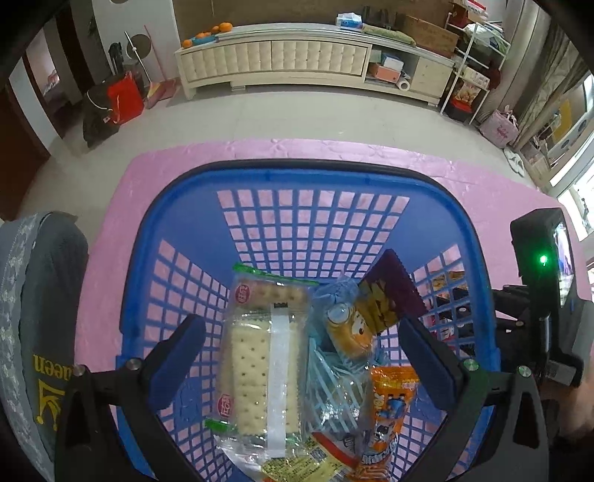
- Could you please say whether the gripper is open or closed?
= The gripper is open, with its two fingers spread apart.
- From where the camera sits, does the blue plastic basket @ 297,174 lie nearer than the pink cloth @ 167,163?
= Yes.
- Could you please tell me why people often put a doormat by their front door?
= People use it to wipe dirt and moisture off their shoes before going inside.
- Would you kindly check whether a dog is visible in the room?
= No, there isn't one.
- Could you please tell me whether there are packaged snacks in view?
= Yes, there are.
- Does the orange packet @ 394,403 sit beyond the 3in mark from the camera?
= Yes.
